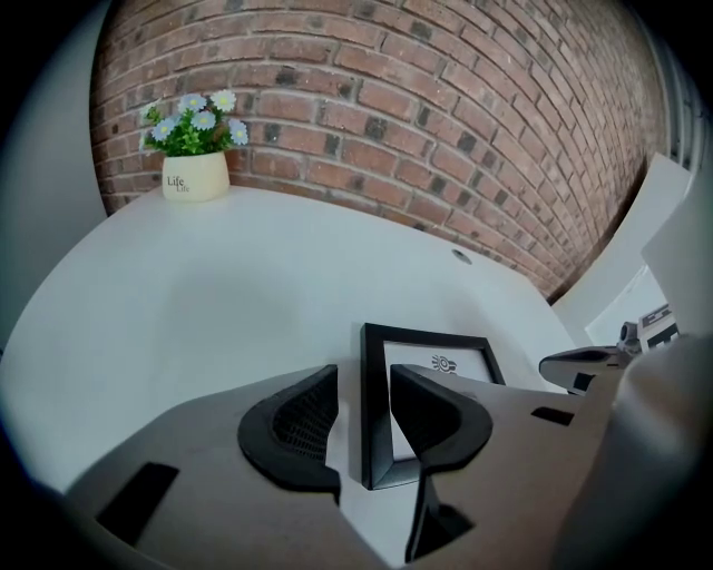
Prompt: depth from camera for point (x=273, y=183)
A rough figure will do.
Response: Point (x=273, y=183) sits 30 centimetres from the camera.

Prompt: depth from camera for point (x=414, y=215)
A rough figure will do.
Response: Point (x=414, y=215) sits 38 centimetres from the camera.

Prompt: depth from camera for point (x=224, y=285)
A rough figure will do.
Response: Point (x=224, y=285) sits 13 centimetres from the camera.

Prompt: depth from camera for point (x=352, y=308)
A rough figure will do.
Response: Point (x=352, y=308) sits 16 centimetres from the camera.

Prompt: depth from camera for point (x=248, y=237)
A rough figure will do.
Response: Point (x=248, y=237) sits 18 centimetres from the camera.

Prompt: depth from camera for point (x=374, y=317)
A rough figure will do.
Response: Point (x=374, y=317) sits 16 centimetres from the camera.

